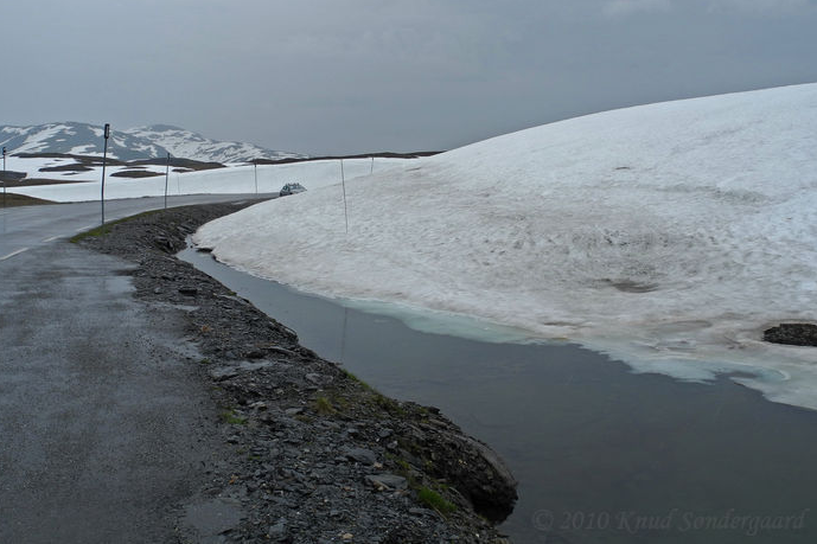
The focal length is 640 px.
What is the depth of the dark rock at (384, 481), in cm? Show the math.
Opposite edges: (367, 479), (407, 482)
Actual size ~ 36.8 cm
Apparent size = sqrt((407 - 367)**2 + (482 - 479)**2) = 40 px
Distance from the camera = focal length * actual size / apparent size = 640 * 36.8 / 40 = 588.8 cm
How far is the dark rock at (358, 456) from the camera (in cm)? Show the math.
Opposite edges: (345, 450), (376, 461)
Actual size ~ 32.8 cm
Apparent size = sqrt((376 - 345)**2 + (461 - 450)**2) = 33 px
Distance from the camera = focal length * actual size / apparent size = 640 * 32.8 / 33 = 636.1 cm
